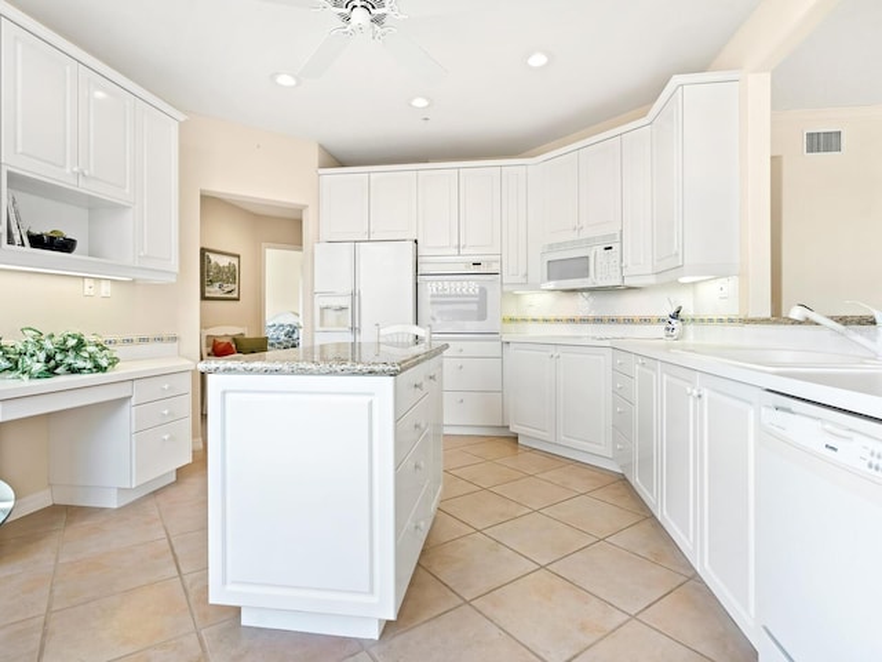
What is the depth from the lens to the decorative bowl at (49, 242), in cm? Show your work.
Edge pixels: (27, 238), (76, 245)
Real span parallel to the image plane ≈ 25.6 cm
Span in pixels = sqrt((76 - 27)^2 + (245 - 238)^2) = 49 px
Focal length ≈ 440 px
Depth = focal length * real span / span in pixels = 440 * 25.6 / 49 = 229.9 cm
